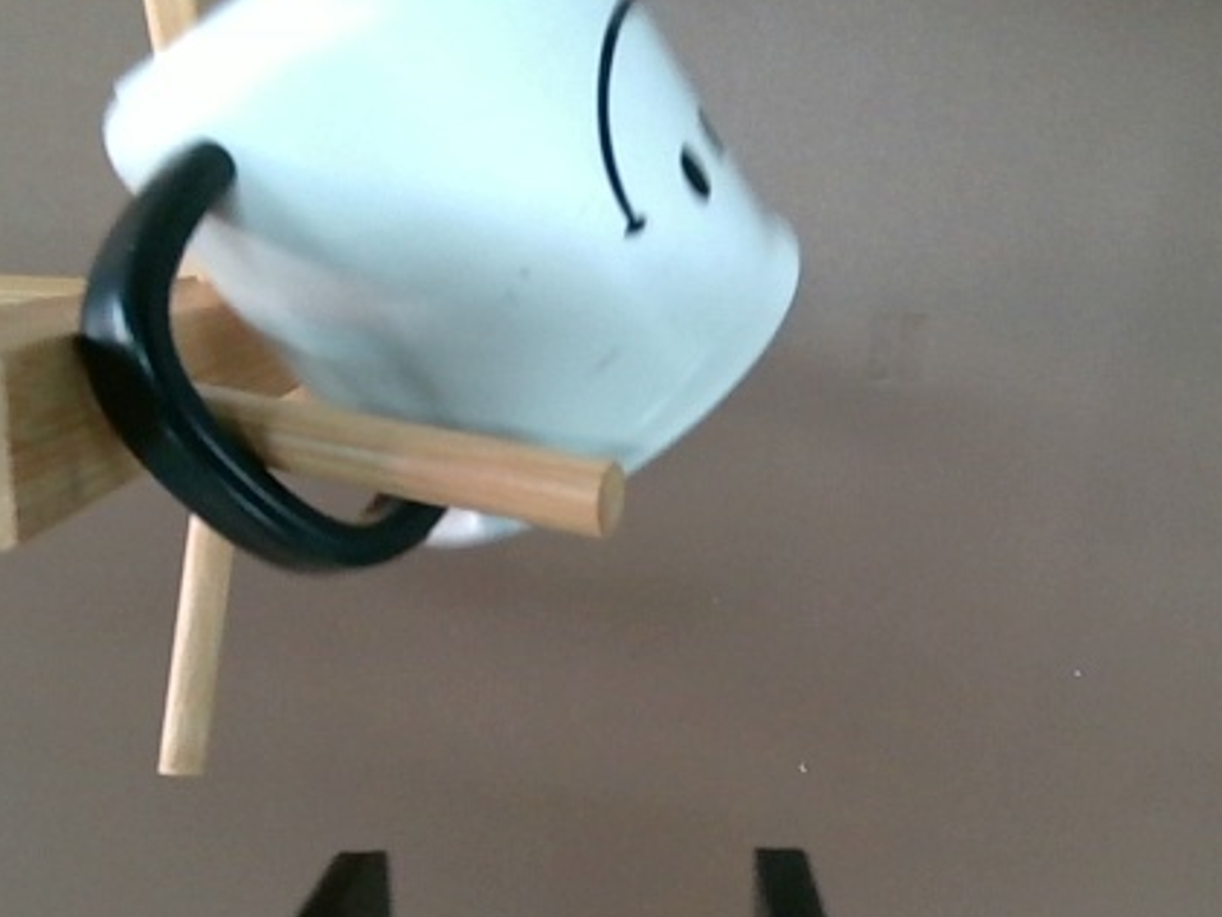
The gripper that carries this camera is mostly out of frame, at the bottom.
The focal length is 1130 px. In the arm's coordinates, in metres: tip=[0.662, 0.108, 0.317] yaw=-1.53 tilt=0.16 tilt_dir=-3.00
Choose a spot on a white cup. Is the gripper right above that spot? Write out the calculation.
White cup: at (491, 224)
Going straight down, the gripper lands at: (607, 443)
Error right in the picture ~ -0.009 m
Error up in the picture ~ 0.096 m
Picture right, in the arm's axes = (cos(yaw), sin(yaw)) = (cos(-1.53), sin(-1.53)) = (0.041, -0.999)
Picture up, in the arm's axes = (-sin(yaw), cos(yaw)) = (0.999, 0.041)
Move = error right * picture right + error up * picture up = -0.009 * (0.041, -0.999) + 0.096 * (0.999, 0.041) = (0.096, 0.013) m
Target = tip + move = (0.662, 0.108) + (0.096, 0.013) = (0.758, 0.121) m
Length of the move = sqrt(0.096**2 + 0.013**2) = 0.097 m
Lined up (within 0.02 m)? 0.097 >= 0.02, so no
